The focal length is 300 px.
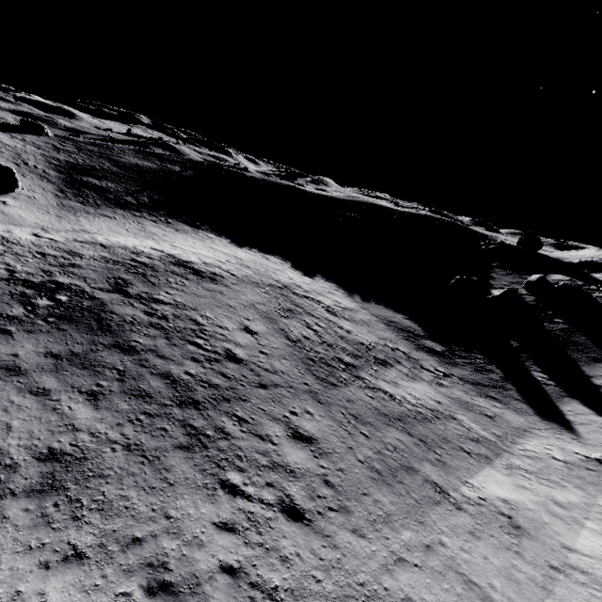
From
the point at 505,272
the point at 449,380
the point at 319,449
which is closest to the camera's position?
the point at 319,449

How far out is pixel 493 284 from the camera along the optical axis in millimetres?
36438

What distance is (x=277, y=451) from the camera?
39.1 ft

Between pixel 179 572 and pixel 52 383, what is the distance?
8.51 meters

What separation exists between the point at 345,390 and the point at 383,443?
3.37 meters

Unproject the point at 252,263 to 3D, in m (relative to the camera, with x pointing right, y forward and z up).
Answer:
(-4.99, 30.98, 3.82)

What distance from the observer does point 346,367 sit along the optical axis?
18688 millimetres

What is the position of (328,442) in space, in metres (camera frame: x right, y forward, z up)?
(1.20, 13.05, -6.14)

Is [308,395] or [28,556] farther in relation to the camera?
[308,395]

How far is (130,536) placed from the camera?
8.16 m

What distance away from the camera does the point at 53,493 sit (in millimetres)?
8547

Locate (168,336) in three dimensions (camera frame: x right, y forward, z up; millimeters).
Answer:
(-7087, 16141, -1891)

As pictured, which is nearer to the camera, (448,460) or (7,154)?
(448,460)

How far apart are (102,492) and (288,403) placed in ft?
25.2

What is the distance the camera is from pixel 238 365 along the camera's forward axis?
15.7 metres

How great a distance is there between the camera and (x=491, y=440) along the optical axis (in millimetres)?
16641

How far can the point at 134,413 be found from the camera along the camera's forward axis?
456 inches

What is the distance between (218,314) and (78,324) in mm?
7287

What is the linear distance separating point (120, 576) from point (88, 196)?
39.2 meters

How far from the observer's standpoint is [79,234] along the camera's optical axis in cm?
2572

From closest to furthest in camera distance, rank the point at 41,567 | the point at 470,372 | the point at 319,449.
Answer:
the point at 41,567 < the point at 319,449 < the point at 470,372

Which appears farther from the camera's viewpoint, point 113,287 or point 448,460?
point 113,287

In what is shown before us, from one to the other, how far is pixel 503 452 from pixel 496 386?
255 inches
